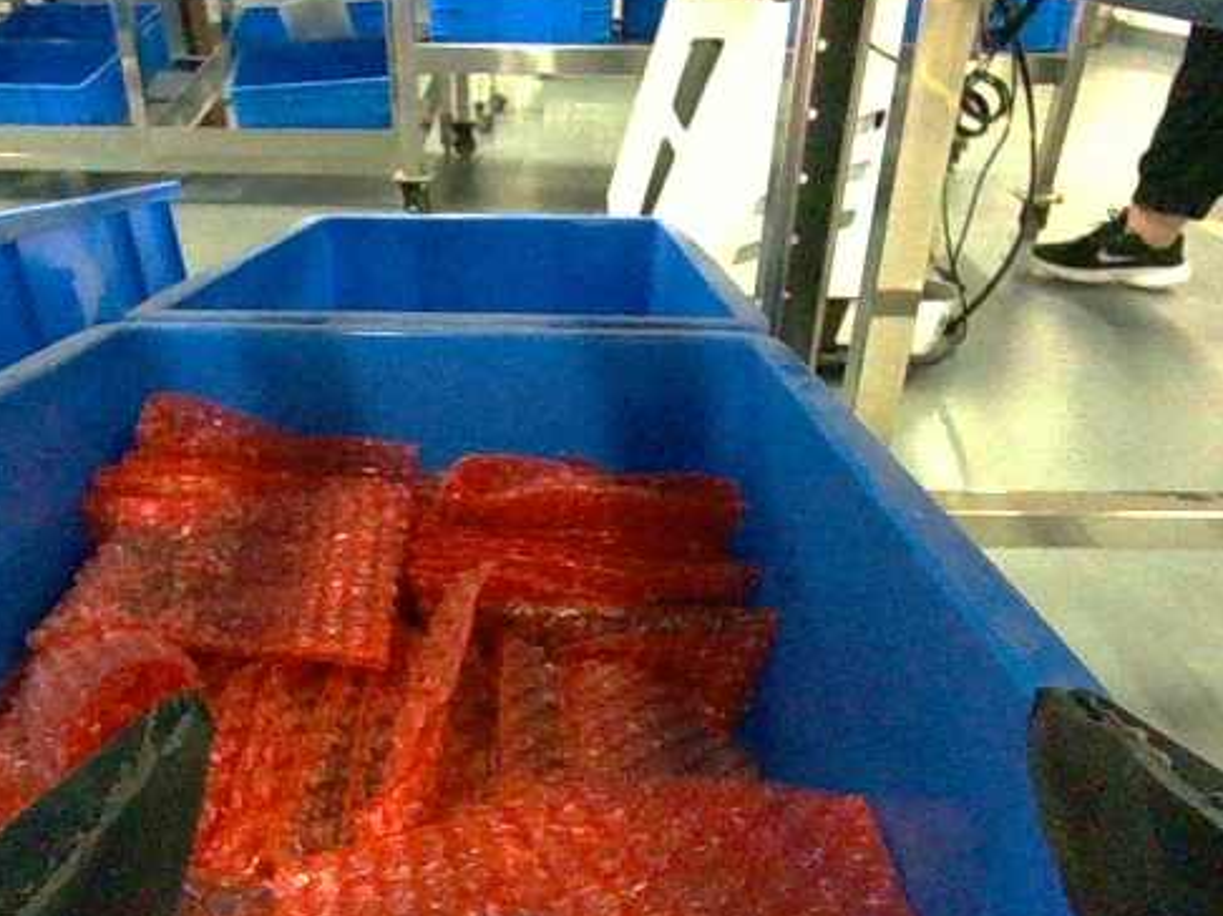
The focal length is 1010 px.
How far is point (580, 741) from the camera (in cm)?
35.3
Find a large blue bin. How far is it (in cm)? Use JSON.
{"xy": [421, 270], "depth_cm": 97.1}
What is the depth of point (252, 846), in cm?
28.0
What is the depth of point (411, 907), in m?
0.247
